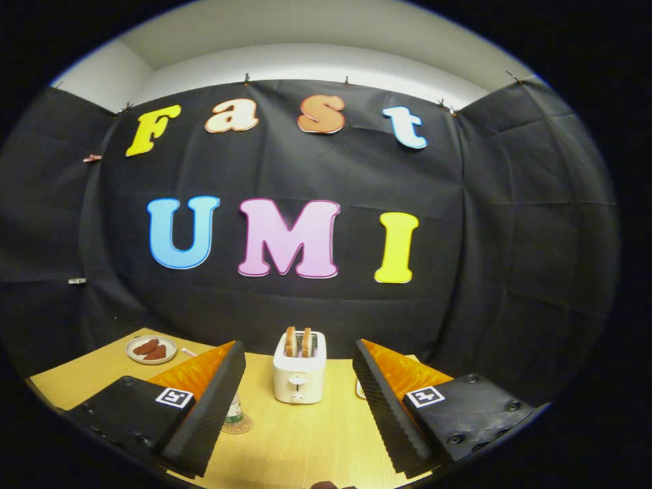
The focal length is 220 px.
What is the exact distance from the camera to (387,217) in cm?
80.0

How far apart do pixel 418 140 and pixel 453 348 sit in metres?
1.060

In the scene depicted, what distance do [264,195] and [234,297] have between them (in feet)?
1.436

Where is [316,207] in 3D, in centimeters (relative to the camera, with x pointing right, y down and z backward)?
(-3.0, -14.9, -76.9)

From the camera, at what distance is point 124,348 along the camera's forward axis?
46.3 cm

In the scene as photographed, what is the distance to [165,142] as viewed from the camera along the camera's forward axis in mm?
715

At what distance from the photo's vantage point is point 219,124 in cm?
75.2

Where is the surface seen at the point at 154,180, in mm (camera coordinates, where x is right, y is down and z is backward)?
(-717, -327, -705)

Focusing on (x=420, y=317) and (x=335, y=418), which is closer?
(x=335, y=418)

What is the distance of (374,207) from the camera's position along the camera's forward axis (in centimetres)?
79.7

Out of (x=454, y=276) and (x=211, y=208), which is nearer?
(x=211, y=208)

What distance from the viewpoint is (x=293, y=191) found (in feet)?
2.514

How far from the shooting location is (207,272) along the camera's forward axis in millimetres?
721

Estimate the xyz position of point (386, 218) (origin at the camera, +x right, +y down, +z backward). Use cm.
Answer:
(22.6, -11.1, -80.0)

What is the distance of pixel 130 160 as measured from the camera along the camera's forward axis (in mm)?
691

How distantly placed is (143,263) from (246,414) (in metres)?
0.775

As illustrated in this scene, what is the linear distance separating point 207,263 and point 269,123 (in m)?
0.681

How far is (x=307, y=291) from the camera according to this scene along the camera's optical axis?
2.479ft

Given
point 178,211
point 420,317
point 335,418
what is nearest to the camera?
point 335,418

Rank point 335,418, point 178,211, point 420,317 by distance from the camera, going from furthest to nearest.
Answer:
point 420,317 > point 178,211 > point 335,418

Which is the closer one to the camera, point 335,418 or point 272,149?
point 335,418

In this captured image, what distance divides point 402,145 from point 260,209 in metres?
0.659

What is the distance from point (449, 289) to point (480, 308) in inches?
6.94
